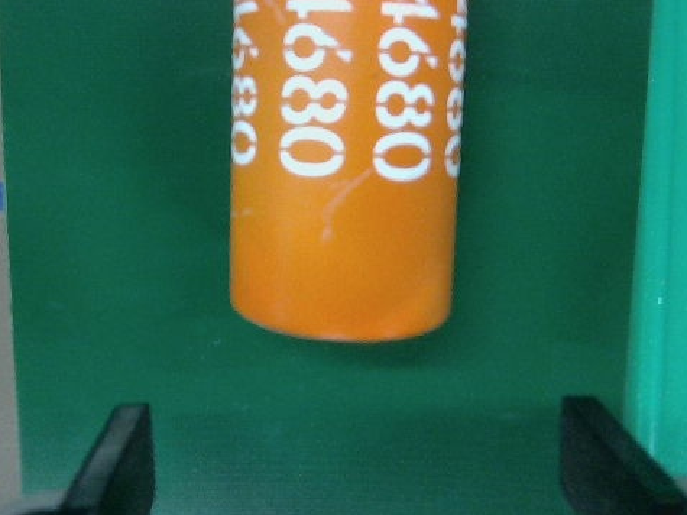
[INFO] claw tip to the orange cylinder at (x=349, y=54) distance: 88 mm
